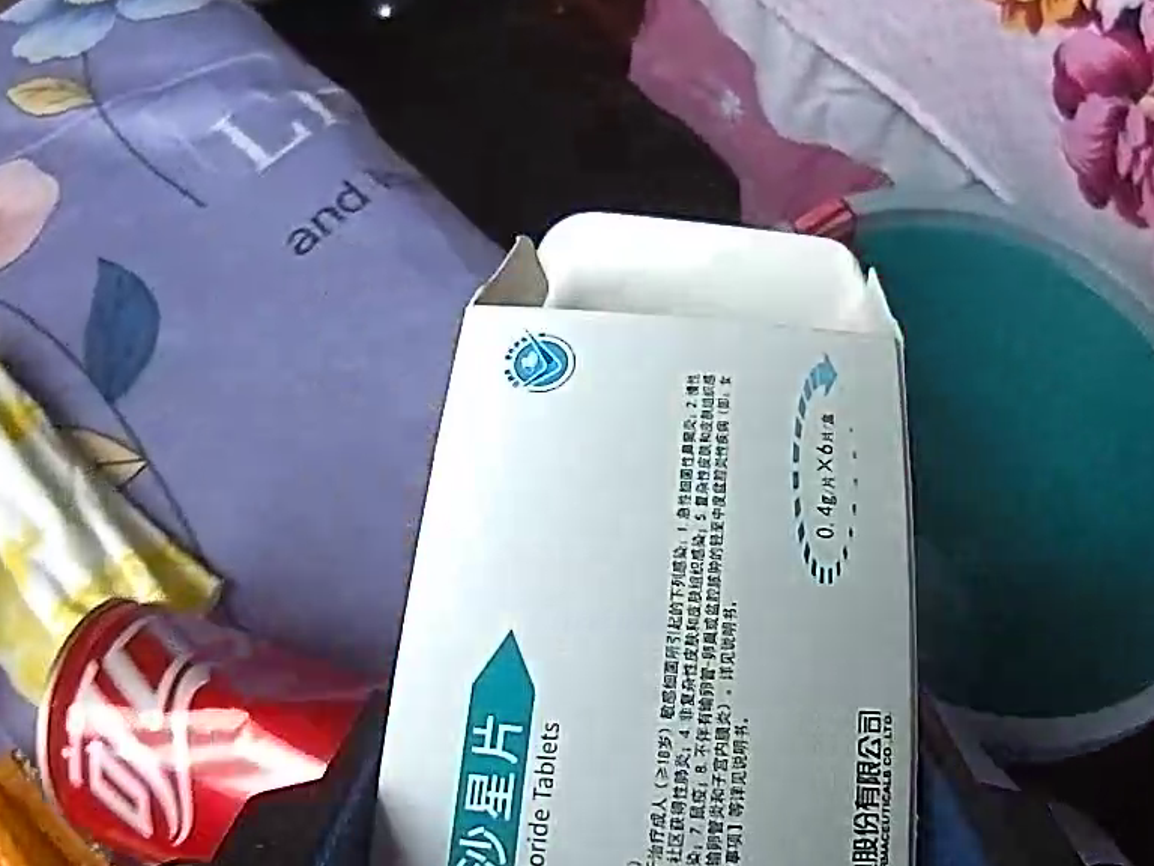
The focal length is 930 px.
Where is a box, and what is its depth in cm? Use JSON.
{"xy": [669, 708], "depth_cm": 10.0}
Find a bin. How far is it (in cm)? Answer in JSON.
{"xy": [1060, 483], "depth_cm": 44.4}
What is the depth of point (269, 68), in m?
0.31
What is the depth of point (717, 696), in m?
0.10
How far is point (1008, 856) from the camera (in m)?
0.08
